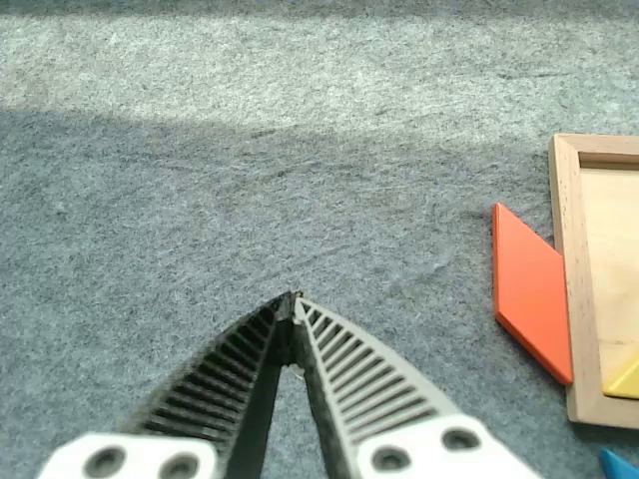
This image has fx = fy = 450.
<question>Checking: how far is the orange parallelogram near 528,289 from my camera right now, in mm? No need to be exact. Tell me briefly.</question>
<answer>The camera is 174 mm from the orange parallelogram near 528,289.</answer>
<question>Along the viewing direction, how far away is the surface at 552,429, in mm? No need to be exact. Tell me briefly.</question>
<answer>I'd say 162 mm.</answer>
<question>Relative to the camera, is the surface at 619,439 farther off than the surface at 83,65?</question>
<answer>No</answer>
<question>Estimate depth: the surface at 280,176. Use mm. No need to be exact. Tell me briefly.</question>
<answer>That's 215 mm.</answer>
<question>Report the point-to-point distance between the orange parallelogram near 528,289 and the surface at 512,182. Use mm. No need to be exact. Tell me briefly.</question>
<answer>It comes to 53 mm.</answer>
<question>How far from the camera would you say the surface at 456,300 is, in mm? No need to be exact. Tell me briefly.</question>
<answer>Close to 184 mm.</answer>
<question>How far off is the surface at 200,216 from the surface at 619,439, in mm? No need to be exact. Tell me briefly.</question>
<answer>About 189 mm.</answer>
<question>How far from the camera would you say the surface at 200,216 is, in mm? No need to be exact. Tell me briefly.</question>
<answer>Roughly 211 mm from the viewpoint.</answer>
